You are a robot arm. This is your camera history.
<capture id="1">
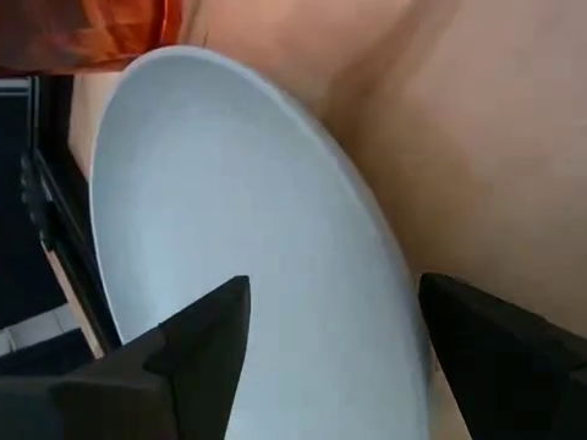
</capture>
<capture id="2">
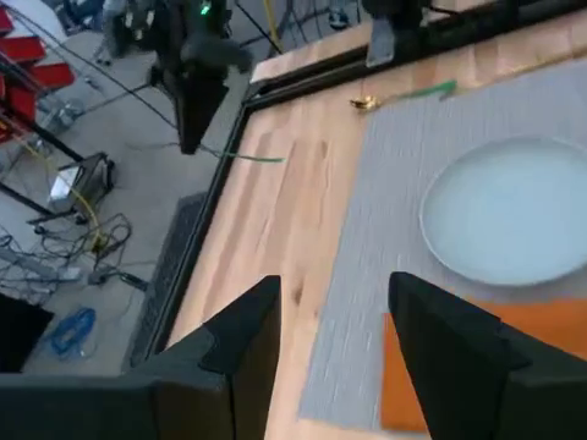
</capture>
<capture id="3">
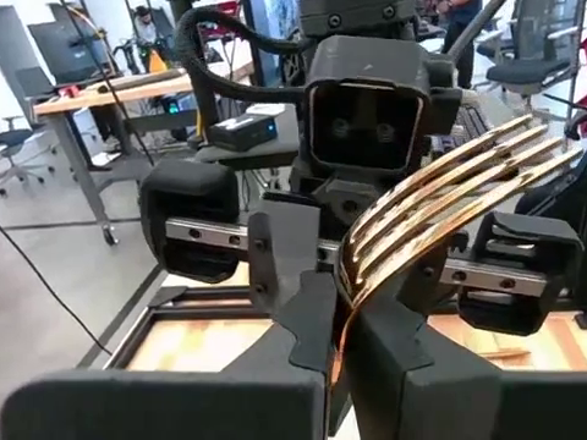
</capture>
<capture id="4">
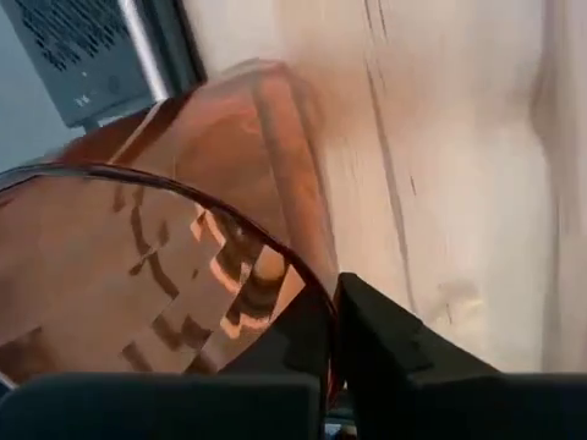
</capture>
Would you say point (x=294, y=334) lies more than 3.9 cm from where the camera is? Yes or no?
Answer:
Yes.
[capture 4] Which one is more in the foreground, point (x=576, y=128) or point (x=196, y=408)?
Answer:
point (x=196, y=408)
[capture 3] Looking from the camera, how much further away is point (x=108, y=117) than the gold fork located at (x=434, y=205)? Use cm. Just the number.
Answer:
320.3
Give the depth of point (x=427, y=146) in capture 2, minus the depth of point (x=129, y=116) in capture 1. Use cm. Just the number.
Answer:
40.9
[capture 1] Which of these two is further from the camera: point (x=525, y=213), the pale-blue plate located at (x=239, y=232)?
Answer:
pale-blue plate located at (x=239, y=232)
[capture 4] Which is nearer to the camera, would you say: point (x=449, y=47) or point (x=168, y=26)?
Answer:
point (x=449, y=47)
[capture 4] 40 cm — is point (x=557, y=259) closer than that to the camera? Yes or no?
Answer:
Yes.
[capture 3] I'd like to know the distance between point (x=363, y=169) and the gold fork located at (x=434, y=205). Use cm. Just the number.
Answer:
9.3
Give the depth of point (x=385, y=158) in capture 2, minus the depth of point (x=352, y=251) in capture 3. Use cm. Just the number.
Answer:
50.8
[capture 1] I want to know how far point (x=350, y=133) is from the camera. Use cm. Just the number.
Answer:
12.1
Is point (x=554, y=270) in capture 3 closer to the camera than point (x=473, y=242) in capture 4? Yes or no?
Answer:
Yes.
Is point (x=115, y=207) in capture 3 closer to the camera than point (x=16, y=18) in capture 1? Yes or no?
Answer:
No.
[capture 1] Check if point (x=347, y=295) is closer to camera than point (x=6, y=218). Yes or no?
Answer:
Yes.
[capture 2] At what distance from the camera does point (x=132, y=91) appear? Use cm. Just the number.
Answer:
371.4
